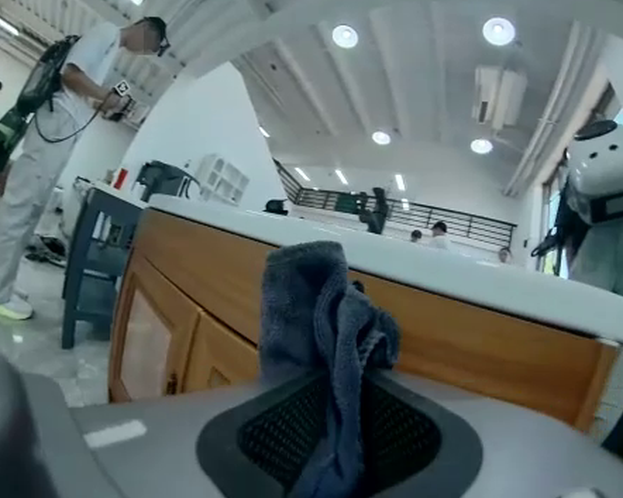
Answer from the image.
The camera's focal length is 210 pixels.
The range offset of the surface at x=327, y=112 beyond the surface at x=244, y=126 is 3.03 meters.
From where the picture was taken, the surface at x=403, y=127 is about 6.29 meters away.
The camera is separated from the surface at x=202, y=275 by 0.21 meters.
